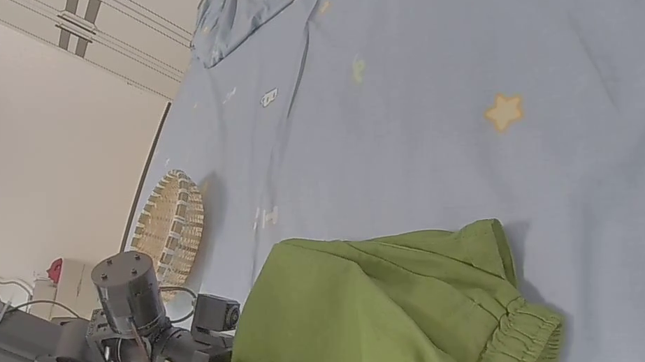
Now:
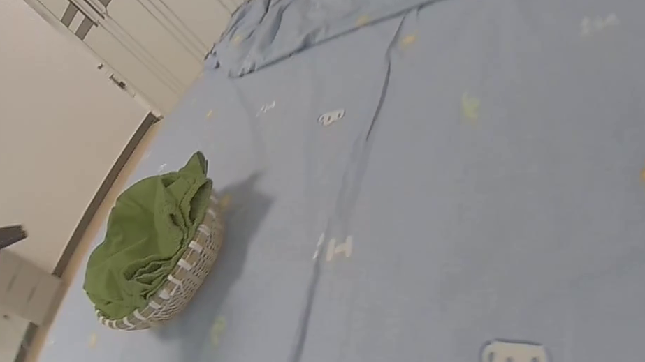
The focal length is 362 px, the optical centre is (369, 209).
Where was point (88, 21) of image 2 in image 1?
[82, 40]
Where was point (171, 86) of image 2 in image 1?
[173, 77]
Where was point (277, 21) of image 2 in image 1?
[233, 6]
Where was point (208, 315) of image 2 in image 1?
[197, 286]
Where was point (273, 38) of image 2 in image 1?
[232, 23]
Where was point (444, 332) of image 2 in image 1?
hidden
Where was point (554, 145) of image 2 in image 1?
[415, 97]
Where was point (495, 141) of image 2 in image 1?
[372, 101]
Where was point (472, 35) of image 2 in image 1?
out of view
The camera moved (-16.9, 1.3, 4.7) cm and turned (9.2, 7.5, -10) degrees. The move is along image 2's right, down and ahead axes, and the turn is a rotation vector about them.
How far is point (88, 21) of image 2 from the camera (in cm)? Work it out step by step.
In image 1: (82, 40)
Lens distortion: too large to triangulate
Depth by eye ≈ 157.0 cm
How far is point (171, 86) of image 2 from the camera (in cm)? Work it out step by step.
In image 1: (173, 77)
Lens distortion: too large to triangulate
Depth by eye ≈ 198.2 cm
